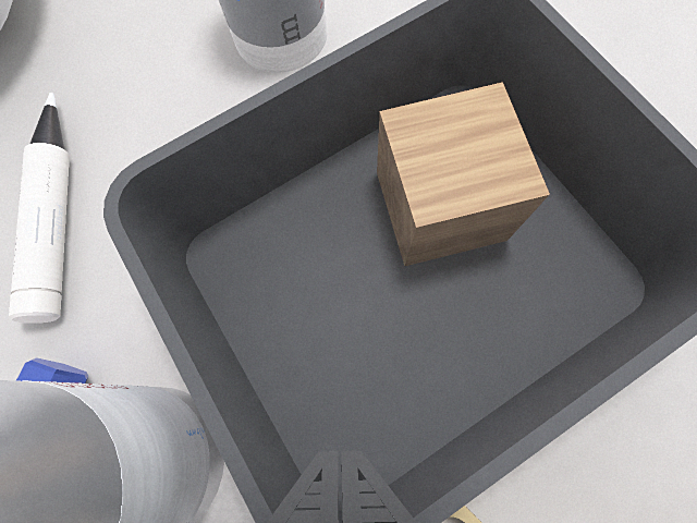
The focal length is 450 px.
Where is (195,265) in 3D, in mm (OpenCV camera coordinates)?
(-58, 1, 168)

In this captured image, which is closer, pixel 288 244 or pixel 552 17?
pixel 552 17

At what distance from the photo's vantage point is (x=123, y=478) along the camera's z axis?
0.293 feet

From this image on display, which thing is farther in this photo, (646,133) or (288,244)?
(288,244)

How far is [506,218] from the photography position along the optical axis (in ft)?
0.458

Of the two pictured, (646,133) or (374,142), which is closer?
(646,133)

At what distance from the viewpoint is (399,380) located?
0.153 metres

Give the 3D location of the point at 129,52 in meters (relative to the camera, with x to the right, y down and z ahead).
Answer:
(-0.099, -0.095, 0.202)

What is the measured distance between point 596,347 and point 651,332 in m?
0.027

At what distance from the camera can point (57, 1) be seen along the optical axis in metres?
0.212

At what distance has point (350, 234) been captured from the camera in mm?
169

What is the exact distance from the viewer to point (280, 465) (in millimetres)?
129

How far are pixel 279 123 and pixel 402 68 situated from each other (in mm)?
49

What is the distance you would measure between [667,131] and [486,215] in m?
0.053

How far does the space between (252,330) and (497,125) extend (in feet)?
0.349

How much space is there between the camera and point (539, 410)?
115mm

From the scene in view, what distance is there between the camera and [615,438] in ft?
0.486
